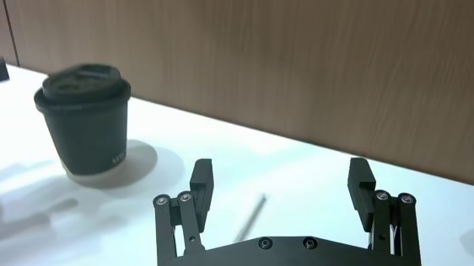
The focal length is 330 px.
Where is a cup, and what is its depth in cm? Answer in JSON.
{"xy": [82, 100], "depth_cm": 30.3}
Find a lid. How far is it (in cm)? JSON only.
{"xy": [83, 83], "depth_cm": 32.2}
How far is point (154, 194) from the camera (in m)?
0.345
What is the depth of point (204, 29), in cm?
45.2
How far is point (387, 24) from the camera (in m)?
0.369
